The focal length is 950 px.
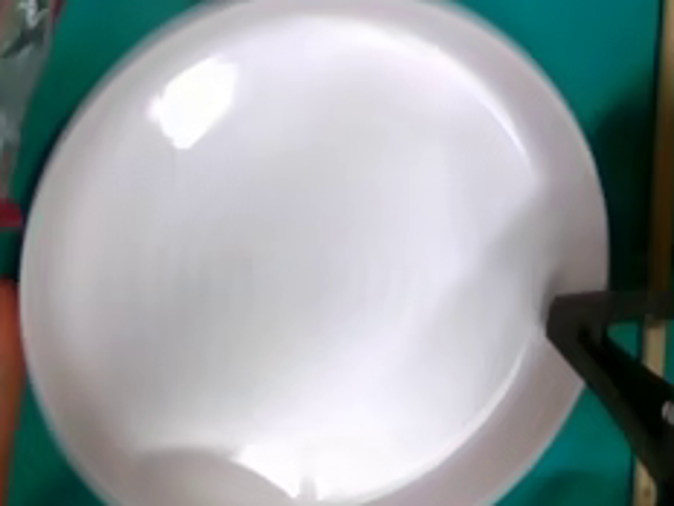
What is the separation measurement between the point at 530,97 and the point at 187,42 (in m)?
0.112

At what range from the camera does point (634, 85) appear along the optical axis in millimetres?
330

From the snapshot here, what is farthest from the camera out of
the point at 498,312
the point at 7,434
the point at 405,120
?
the point at 498,312

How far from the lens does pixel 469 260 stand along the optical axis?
323 mm

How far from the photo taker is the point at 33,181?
0.290 m

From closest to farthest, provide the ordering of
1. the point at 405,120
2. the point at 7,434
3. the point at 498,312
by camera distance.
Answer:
the point at 7,434, the point at 405,120, the point at 498,312

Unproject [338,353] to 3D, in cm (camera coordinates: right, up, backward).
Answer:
(0.0, -3.3, -32.1)

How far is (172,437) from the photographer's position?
307 millimetres

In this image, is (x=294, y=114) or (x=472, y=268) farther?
(x=472, y=268)

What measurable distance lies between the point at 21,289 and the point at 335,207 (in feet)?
0.335

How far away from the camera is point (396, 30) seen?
294 mm

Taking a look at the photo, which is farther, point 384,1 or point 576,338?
point 576,338

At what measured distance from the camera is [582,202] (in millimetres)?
319

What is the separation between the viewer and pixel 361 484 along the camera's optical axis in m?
0.329

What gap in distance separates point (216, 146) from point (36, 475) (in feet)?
0.408

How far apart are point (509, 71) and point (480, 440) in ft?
0.417

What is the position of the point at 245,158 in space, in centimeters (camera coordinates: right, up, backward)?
(-2.9, 3.0, -29.6)

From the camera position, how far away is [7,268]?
29.1 cm

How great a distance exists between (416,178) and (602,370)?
0.083 metres

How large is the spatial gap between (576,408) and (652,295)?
0.083 m

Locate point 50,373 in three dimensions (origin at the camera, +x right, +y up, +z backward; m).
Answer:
(-0.088, -0.037, -0.286)

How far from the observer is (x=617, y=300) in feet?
0.956

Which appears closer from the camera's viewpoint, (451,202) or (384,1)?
(384,1)
